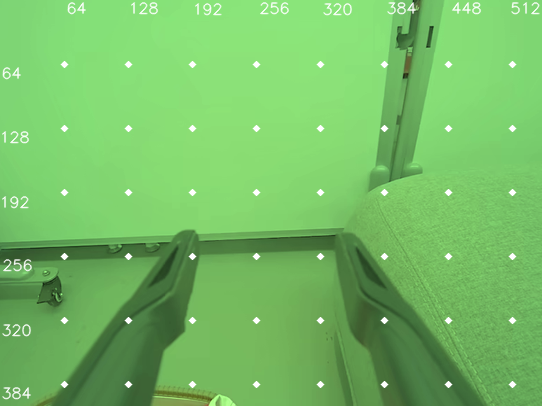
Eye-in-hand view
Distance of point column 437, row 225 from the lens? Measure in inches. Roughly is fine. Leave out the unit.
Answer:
14
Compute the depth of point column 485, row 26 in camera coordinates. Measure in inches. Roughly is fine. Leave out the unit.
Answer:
24
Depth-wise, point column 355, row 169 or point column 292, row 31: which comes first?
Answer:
point column 292, row 31
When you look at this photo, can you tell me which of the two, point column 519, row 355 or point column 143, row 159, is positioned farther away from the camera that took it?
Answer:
point column 143, row 159
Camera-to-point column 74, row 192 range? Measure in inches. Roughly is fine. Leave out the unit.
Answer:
30
